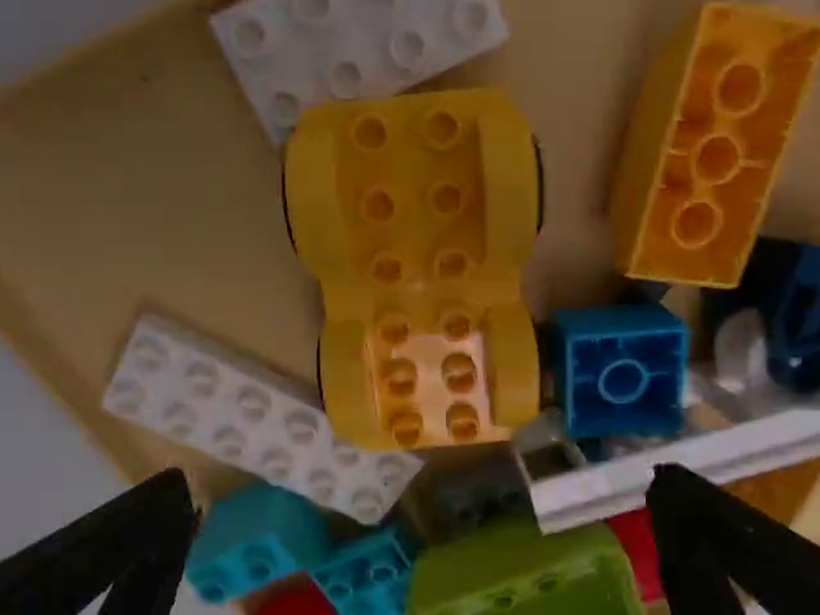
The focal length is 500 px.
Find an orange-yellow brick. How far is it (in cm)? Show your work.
Location: (718, 146)
Opposite edges: (632, 115), (778, 167)
Apparent size = sqrt((778 - 632)**2 + (167 - 115)**2) = 155 px
Real size ~ 3.8 cm
Distance from the camera = focal length * real size / apparent size = 500 * 3.8 / 155 = 12.3 cm
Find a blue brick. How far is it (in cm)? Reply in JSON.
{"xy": [624, 374], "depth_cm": 14.0}
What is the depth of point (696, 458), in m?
0.138
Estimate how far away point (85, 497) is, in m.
0.177
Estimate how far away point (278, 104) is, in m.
0.129
